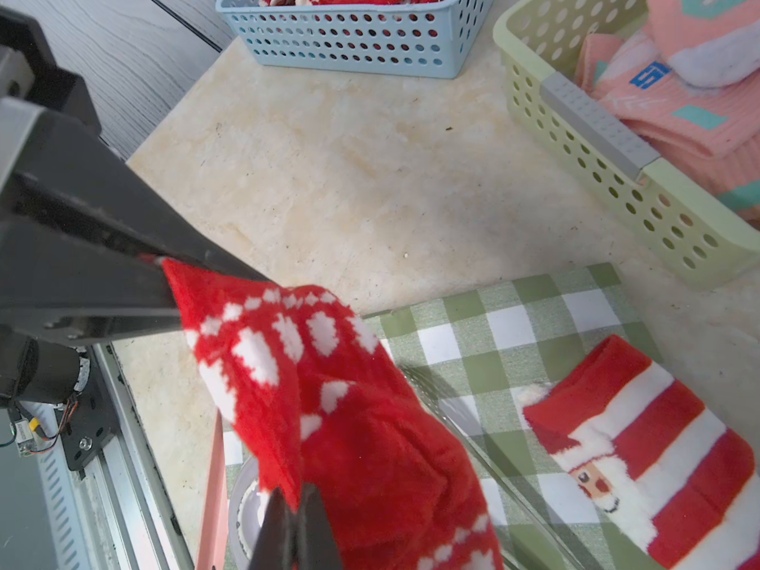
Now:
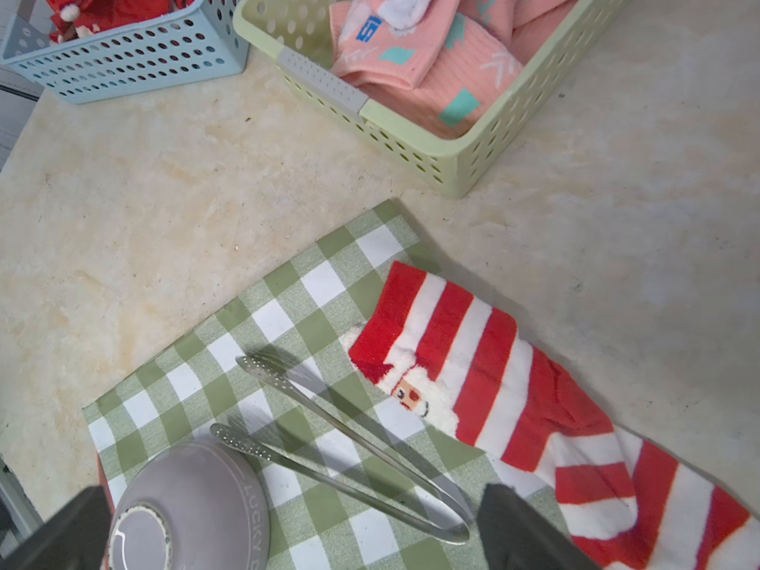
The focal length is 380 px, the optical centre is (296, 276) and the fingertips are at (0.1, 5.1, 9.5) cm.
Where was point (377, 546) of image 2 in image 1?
out of view
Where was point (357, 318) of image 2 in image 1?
[539, 376]
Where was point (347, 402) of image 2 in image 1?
[505, 458]
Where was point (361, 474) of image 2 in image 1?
[505, 538]
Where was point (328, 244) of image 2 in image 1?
[526, 288]
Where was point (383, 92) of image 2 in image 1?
[668, 152]
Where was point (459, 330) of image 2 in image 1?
[679, 438]
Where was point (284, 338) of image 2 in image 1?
[444, 366]
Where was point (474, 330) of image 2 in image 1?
[698, 444]
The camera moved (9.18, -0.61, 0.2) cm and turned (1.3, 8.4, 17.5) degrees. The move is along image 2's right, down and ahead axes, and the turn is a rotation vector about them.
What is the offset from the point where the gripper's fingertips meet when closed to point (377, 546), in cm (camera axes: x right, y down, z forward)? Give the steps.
Match in image 1: out of view, so can't triangulate
Depth by eye ≈ 23.1 cm
Right of the camera ≈ 4.9 cm
Down from the camera ≈ 15.3 cm
Offset = (right, down, depth) − fingertips = (4.9, 15.3, 23.1) − (0.1, 5.1, 9.5) = (4.8, 10.2, 13.6) cm
Between the fingers? no
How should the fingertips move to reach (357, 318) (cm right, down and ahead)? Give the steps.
Match in image 1: (539, 376)
Lens distortion: small
Corrected for the turn = (539, 376) rotated by (-1.3, -8.4, -17.5) degrees = (486, 313)
Shift in x = 486 − 357 = 129 px
Pixels from centre = 486 − 296 = 190 px
Depth = (focal length × move right − pixels from centre × move ahead) / shift = (380 × 9.18 − 190 × 0.2) / 129 = (3488.4 − 38) / 129 = 3450.4 / 129 = 26.7 cm
Right of the camera ≈ 4.3 cm
Down from the camera ≈ 2.7 cm
Offset = (right, down, depth) − fingertips = (4.3, 2.7, 26.7) − (0.1, 5.1, 9.5) = (4.2, -2.4, 17.2) cm
Between the fingers? no
